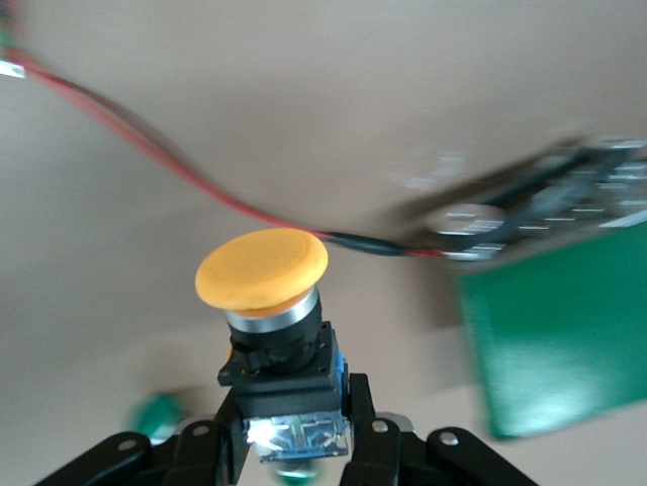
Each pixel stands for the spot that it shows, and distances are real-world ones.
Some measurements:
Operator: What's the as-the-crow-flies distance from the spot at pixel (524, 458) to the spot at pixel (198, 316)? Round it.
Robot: 37 centimetres
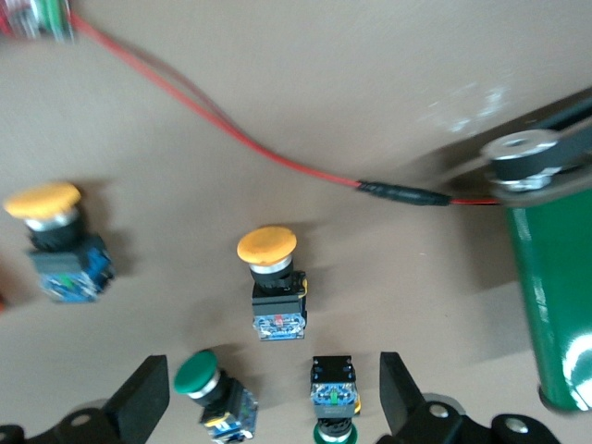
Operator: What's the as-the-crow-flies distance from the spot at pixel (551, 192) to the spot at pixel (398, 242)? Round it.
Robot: 10 centimetres
